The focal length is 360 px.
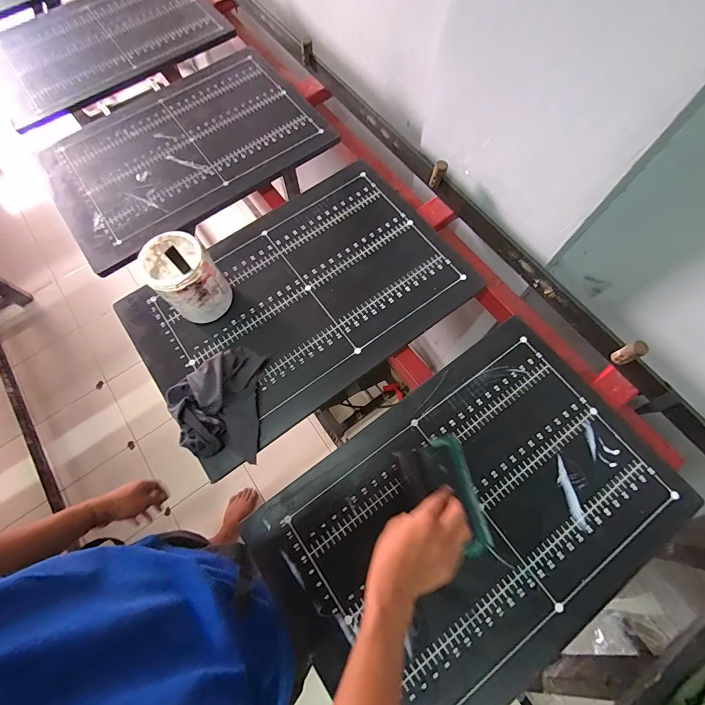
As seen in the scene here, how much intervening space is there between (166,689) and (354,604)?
0.992ft

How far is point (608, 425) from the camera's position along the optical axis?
1.940ft

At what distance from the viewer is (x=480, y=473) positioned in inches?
22.26

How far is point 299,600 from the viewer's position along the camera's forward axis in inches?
20.23

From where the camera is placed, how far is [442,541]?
43.8 centimetres

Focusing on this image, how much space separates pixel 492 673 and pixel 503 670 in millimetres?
16

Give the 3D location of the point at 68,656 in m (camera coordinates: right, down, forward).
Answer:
(-0.201, 0.215, 0.252)

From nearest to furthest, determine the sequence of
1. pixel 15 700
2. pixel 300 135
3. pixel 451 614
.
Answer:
pixel 15 700
pixel 451 614
pixel 300 135

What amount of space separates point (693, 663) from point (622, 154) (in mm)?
683

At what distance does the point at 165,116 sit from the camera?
0.89m

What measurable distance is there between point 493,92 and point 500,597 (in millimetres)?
799

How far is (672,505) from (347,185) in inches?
32.12

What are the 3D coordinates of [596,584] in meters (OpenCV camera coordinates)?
(0.353, 0.335, 0.514)

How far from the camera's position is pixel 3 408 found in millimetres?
1681

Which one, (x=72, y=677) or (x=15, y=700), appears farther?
(x=72, y=677)

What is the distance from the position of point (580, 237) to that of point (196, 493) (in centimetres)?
152.3

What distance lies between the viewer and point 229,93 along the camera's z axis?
3.034 ft

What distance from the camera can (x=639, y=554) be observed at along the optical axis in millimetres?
529

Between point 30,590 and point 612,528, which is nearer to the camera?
point 30,590

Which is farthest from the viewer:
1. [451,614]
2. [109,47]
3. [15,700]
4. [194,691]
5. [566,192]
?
[109,47]

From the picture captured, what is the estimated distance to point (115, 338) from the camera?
5.668 feet

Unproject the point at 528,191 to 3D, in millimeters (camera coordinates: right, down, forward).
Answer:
(314, -286, 635)

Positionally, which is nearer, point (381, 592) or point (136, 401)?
point (381, 592)
